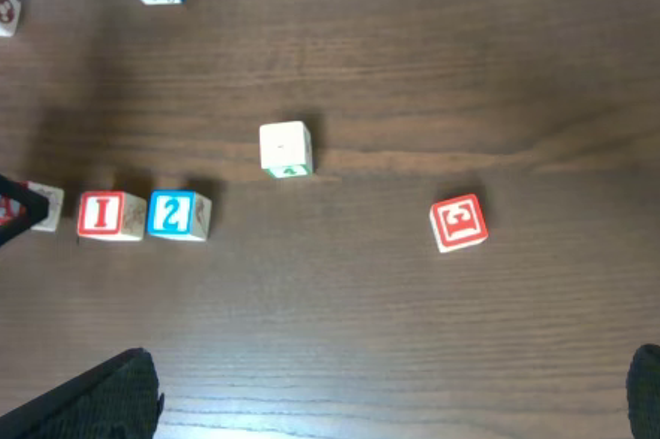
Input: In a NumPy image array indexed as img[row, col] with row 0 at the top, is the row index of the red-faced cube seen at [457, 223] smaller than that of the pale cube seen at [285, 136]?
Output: no
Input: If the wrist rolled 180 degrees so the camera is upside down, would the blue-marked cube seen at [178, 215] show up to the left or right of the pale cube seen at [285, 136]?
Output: right
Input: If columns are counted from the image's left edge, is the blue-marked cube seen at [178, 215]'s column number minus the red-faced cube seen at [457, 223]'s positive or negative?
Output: negative
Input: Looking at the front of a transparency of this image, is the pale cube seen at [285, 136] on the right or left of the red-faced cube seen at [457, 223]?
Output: left
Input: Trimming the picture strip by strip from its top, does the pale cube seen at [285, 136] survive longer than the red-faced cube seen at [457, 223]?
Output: no
